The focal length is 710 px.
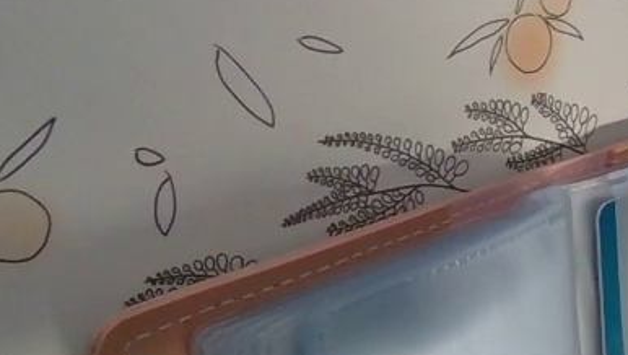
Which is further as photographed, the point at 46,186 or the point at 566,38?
the point at 566,38

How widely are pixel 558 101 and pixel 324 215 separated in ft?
0.177

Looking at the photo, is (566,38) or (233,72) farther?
(566,38)

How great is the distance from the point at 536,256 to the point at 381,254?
29 mm

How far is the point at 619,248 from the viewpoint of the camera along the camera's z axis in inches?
5.20

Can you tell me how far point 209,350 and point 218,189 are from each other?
0.074 ft

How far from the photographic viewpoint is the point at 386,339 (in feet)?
0.340

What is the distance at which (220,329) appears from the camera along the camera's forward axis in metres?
0.096

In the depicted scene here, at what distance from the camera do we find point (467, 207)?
0.118m

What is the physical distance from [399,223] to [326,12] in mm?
35

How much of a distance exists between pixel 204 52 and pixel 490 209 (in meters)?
0.052

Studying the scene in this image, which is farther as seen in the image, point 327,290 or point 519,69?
point 519,69

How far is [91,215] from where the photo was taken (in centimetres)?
9.6

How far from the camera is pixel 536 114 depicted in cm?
13.0

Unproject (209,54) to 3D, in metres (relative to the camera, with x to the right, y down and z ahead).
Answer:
(-0.014, -0.016, 0.101)

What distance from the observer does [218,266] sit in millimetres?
104

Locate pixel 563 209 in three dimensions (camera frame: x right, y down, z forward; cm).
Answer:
(4.6, 0.6, 12.4)

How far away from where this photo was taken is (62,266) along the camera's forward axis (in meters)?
0.095

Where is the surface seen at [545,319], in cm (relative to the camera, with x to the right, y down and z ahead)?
(4.2, 2.5, 12.0)

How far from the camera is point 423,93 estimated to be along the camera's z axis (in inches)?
4.62
